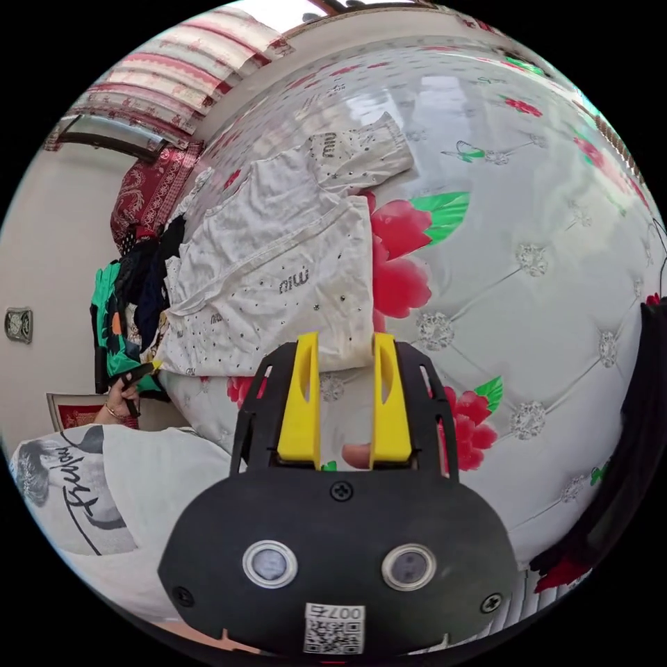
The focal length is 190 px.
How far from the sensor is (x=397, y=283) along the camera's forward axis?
0.195m

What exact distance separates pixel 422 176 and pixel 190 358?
0.581 metres

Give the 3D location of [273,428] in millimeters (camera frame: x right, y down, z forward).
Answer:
(-23, 33, 68)

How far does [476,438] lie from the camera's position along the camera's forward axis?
5.53 inches

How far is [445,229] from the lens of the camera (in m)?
0.170

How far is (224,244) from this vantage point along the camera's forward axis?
1.288 feet

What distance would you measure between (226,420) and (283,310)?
9.80 inches

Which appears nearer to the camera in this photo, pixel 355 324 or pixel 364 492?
pixel 364 492

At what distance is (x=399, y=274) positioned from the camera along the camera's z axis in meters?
0.194

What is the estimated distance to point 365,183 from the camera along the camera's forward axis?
22.4 centimetres

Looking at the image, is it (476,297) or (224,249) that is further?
(224,249)

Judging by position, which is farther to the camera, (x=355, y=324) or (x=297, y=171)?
(x=297, y=171)

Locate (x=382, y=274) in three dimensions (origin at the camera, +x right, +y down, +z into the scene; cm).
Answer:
(5.3, -7.3, 20.3)

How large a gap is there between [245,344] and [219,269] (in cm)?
21.7

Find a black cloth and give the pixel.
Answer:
(635, 445)

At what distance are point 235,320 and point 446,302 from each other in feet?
1.041

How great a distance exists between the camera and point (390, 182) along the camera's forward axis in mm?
206

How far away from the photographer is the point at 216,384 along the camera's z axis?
0.355 metres
